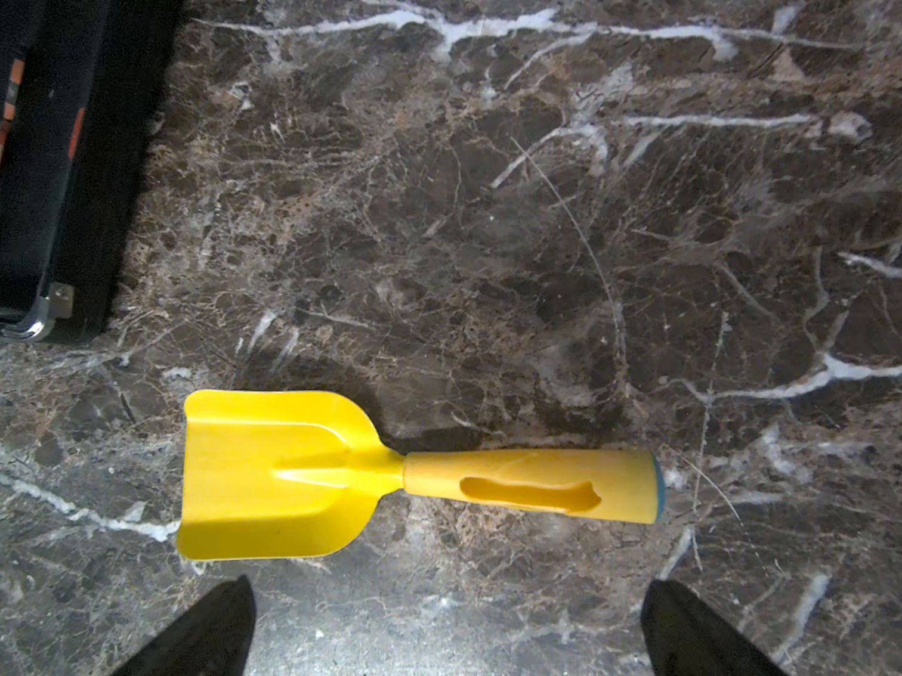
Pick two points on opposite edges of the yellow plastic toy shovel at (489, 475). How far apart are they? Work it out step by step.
True size ≈ 20.0 cm
Opposite edges: (184, 475), (661, 475)
Size in pixels = 661 - 184 = 477 px
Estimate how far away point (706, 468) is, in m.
0.176
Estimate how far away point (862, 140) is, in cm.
18.1
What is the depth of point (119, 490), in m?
0.207
